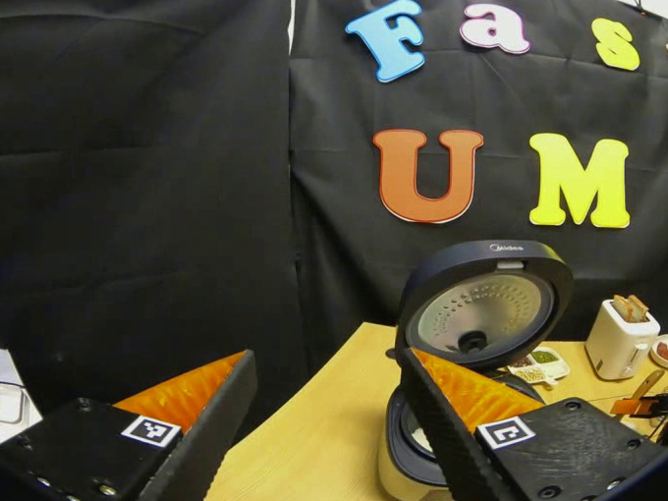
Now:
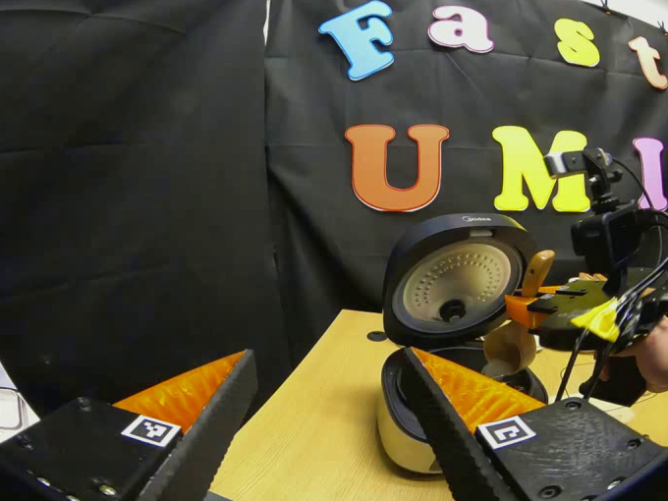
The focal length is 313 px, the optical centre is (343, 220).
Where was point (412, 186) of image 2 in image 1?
[443, 195]
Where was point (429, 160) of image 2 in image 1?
[462, 169]
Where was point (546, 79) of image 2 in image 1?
[585, 82]
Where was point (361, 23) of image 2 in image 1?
[389, 22]
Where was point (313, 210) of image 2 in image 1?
[339, 218]
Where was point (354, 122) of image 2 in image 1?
[383, 126]
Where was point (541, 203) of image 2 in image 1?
[579, 218]
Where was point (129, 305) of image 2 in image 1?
[142, 309]
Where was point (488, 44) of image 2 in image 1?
[524, 45]
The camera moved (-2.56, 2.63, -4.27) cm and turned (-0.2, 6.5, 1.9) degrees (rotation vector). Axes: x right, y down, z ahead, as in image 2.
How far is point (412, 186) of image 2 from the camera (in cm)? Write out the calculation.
In image 1: (443, 195)
Lens distortion: small
With the camera's turn undone = (443, 195) rotated by (0.2, -6.5, -1.9) degrees = (404, 192)
Parallax in x = 404 − 412 = -8 px, too small to triangulate
Estimated depth ≈ 90.9 cm
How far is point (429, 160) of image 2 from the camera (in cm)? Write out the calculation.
In image 1: (462, 169)
Lens distortion: too large to triangulate
Estimated depth ≈ 88.7 cm
